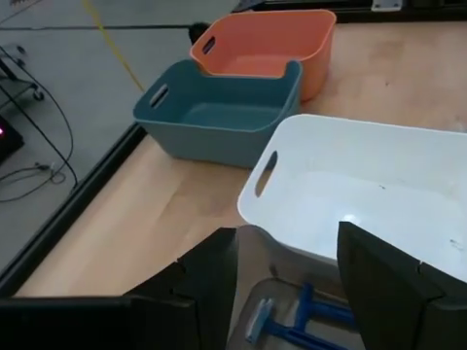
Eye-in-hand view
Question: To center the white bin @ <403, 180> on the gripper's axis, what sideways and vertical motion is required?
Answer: Move the gripper 142mm to the right and 59mm down.

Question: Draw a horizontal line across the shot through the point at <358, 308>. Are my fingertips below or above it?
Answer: In the shot, the fingertips are above the point at <358, 308>.

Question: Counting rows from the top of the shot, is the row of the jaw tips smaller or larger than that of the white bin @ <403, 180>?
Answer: The row number is larger for the jaw tips.

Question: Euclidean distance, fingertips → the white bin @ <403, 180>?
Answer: I'd put it at 262mm.

